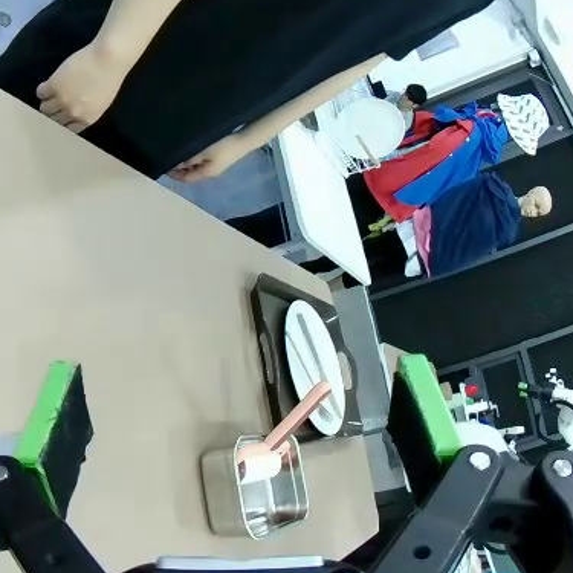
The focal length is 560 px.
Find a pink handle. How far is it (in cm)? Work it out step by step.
Location: (298, 416)
Opposite edges: (268, 447), (327, 385)
Apparent size = sqrt((327 - 268)^2 + (447 - 385)^2) = 86 px
Actual size: about 10.6 cm
Depth = focal length * actual size / apparent size = 560 * 10.6 / 86 = 69.0 cm
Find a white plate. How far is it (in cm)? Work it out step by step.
Location: (312, 355)
Opposite edges: (298, 301), (331, 434)
Apparent size = sqrt((331 - 298)^2 + (434 - 301)^2) = 137 px
Actual size: about 25.2 cm
Depth = focal length * actual size / apparent size = 560 * 25.2 / 137 = 103.0 cm
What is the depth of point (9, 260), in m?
0.476
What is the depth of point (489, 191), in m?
2.836
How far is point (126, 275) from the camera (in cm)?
62.4
